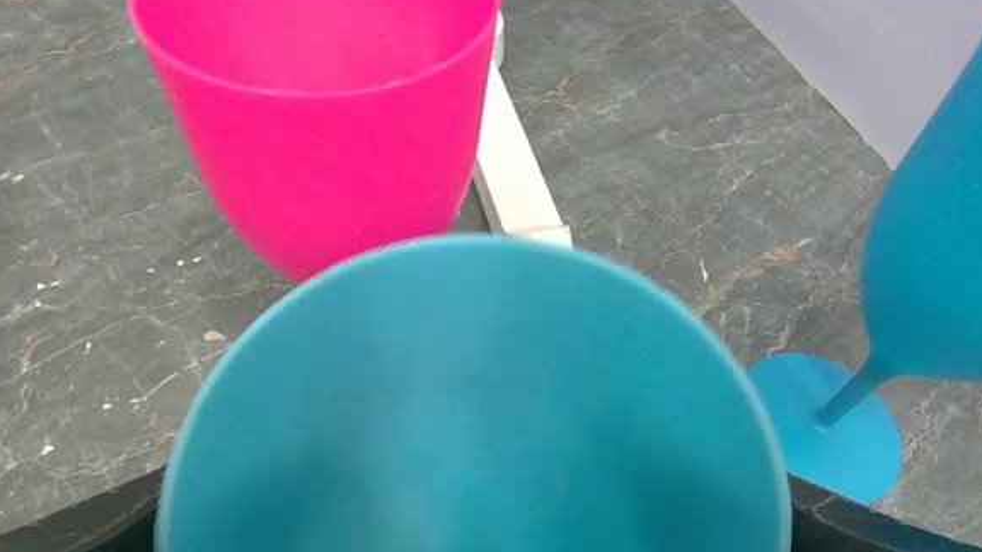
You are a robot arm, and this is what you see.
Which would be closer to the fingertips, the stem or the pink cup?
The pink cup
